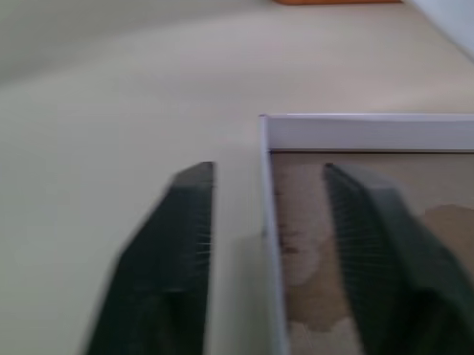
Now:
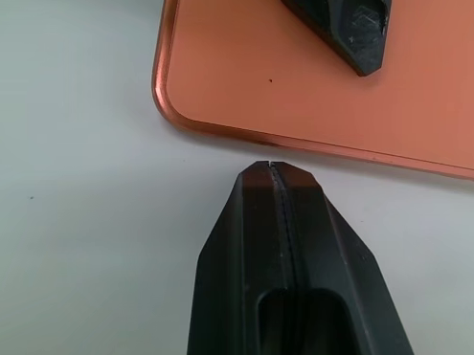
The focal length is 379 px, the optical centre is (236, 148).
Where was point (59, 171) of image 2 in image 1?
[206, 23]
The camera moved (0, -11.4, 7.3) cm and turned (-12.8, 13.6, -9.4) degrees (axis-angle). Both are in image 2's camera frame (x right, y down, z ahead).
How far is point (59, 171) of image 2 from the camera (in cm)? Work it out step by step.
Match in image 1: (206, 23)
Lens distortion: small
Without the rotation = (206, 23) rotated by (12.8, -13.6, 9.4) degrees = (136, -101)
Parallax in y = -101 - 171 = -272 px
Pixels from centre = -101 - 148 = -249 px
Depth = (focal length · move down - pixels from centre · move ahead) / parallax = (379 · (-11.4) - (-249) · 7.3) / (-272) = (-4320.6 - (-1817.7)) / (-272) = -2502.9 / (-272) = 9.2 cm
